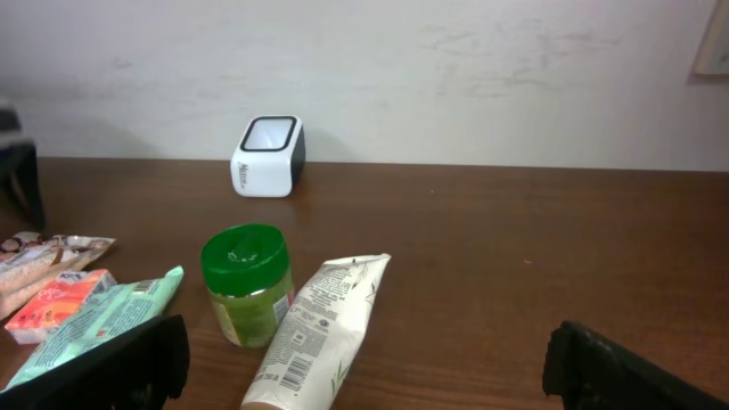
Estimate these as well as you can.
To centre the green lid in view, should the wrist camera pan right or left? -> Left
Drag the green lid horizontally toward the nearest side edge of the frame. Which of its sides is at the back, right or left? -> Right
